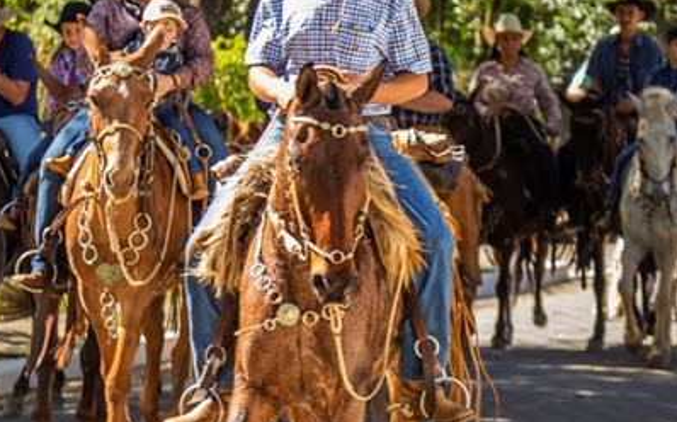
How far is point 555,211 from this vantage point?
65.3ft

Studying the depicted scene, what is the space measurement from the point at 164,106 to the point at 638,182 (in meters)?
6.65

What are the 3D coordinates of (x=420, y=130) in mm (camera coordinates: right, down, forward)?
(392, -384, 10740)

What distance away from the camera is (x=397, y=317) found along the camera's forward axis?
9279 millimetres

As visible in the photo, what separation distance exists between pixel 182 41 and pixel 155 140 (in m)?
0.74

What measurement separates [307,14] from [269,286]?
4.95 feet

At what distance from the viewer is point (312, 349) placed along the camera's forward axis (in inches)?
347

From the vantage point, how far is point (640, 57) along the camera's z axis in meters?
20.0

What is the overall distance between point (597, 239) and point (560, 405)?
176 inches

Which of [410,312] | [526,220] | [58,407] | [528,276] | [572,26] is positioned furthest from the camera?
[572,26]

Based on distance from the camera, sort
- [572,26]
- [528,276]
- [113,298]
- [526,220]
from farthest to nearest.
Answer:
1. [572,26]
2. [528,276]
3. [526,220]
4. [113,298]

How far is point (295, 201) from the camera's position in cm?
867

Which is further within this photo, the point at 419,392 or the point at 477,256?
the point at 477,256

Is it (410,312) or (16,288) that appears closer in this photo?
(410,312)

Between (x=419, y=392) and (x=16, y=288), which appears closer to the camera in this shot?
(x=419, y=392)

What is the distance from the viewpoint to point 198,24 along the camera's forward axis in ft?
42.1

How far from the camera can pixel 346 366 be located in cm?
884

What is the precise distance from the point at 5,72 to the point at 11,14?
1.39ft

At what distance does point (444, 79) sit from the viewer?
1699 cm

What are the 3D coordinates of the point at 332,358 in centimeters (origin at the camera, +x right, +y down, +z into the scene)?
(-2, 57, 883)

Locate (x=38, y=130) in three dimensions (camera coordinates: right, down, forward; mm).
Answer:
(-2147, -578, 16339)

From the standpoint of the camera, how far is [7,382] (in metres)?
16.8

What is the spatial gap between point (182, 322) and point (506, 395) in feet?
15.5
